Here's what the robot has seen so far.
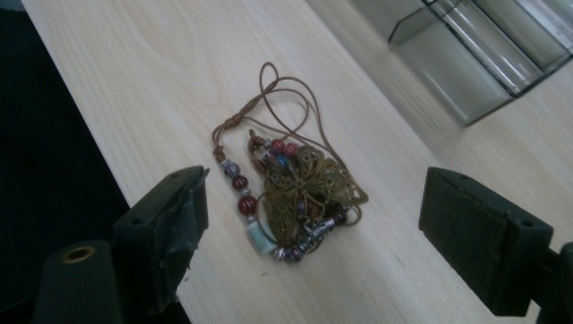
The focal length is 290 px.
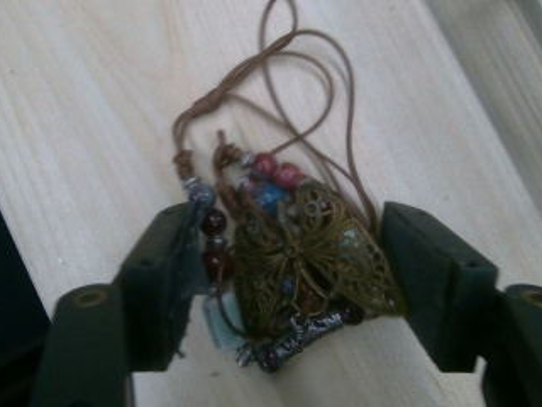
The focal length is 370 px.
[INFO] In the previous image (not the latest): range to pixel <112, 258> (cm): 6.2
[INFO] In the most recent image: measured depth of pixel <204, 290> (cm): 10.1
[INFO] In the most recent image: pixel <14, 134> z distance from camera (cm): 11.0
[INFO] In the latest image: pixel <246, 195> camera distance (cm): 10.3
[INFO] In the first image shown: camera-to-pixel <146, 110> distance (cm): 15.9
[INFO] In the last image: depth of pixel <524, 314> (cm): 6.0
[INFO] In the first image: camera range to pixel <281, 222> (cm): 14.2
